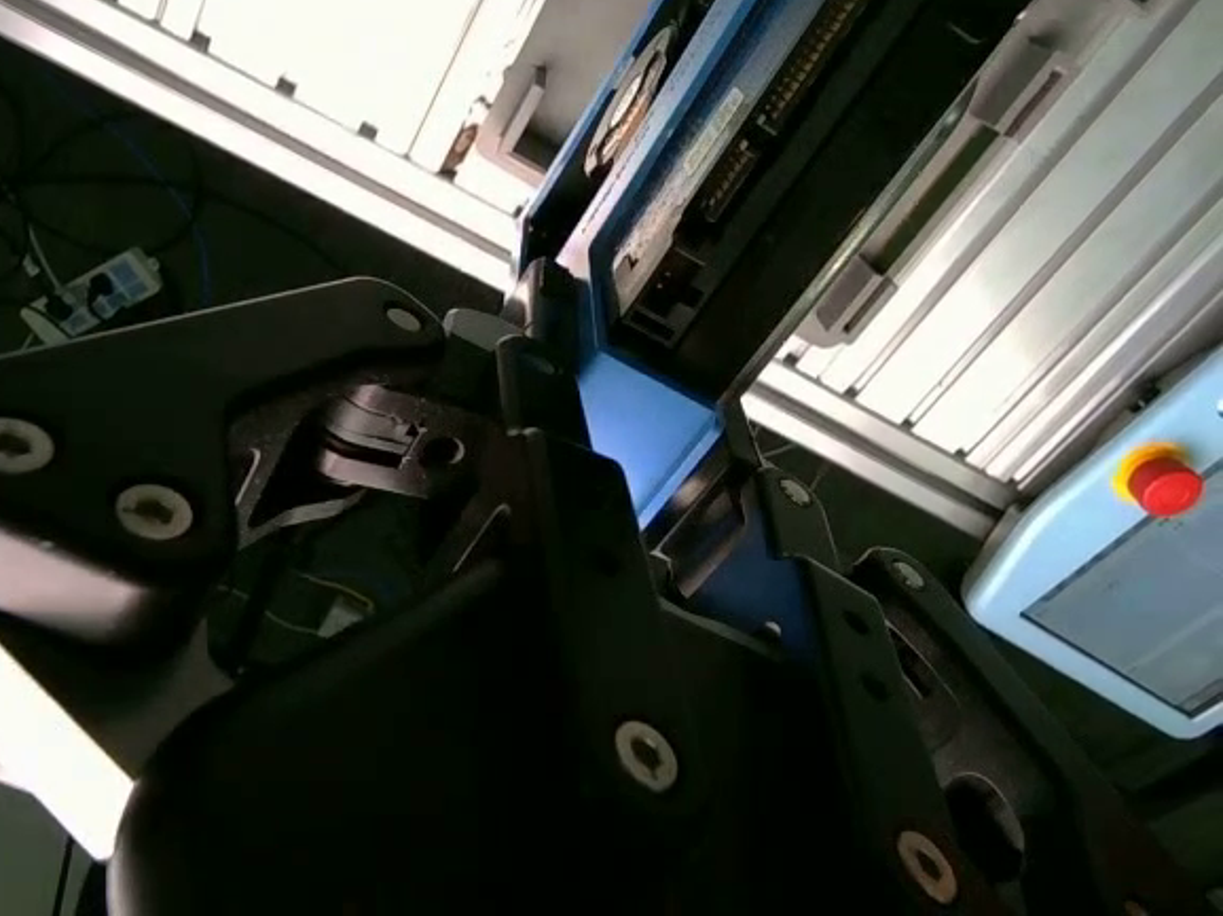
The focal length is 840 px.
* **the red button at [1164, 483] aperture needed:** 3 cm
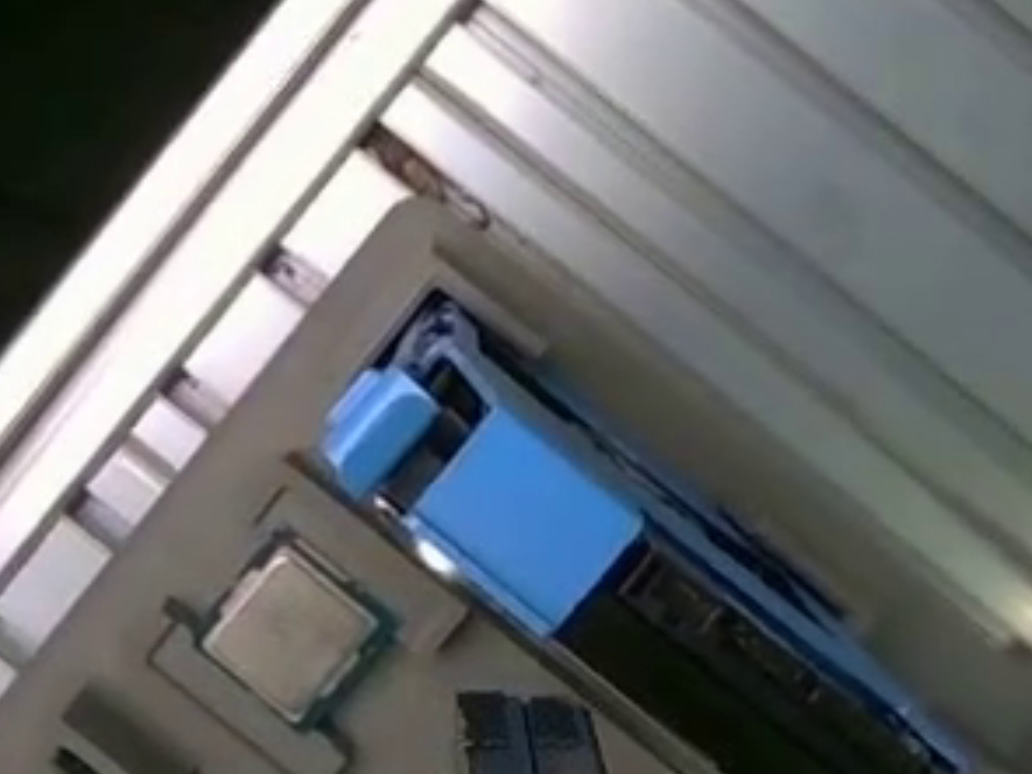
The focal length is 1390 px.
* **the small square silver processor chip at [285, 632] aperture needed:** 3 cm
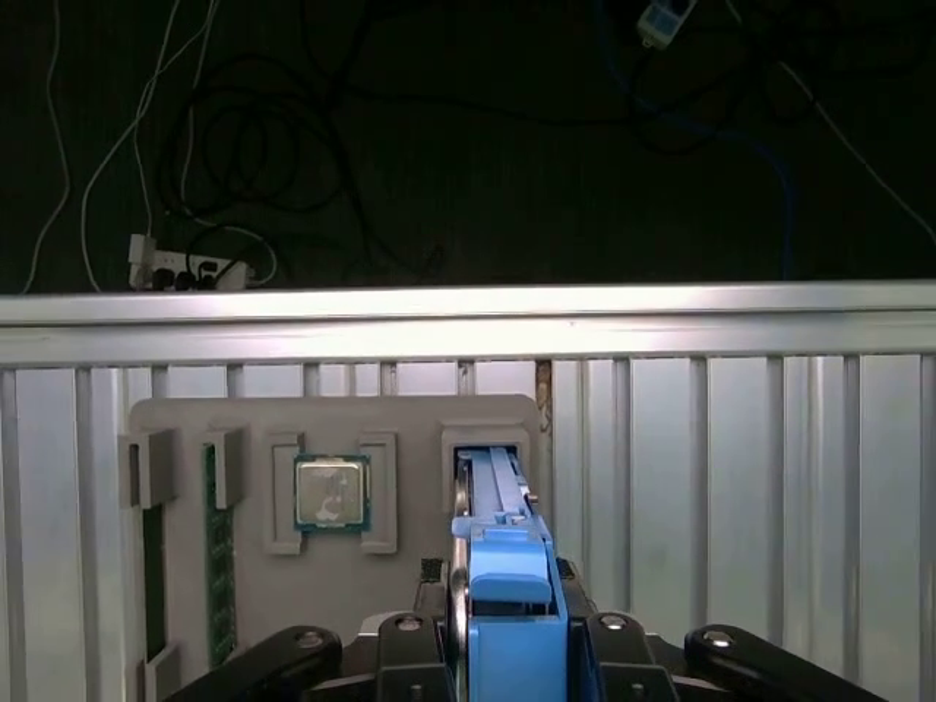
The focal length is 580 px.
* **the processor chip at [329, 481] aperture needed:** 3 cm
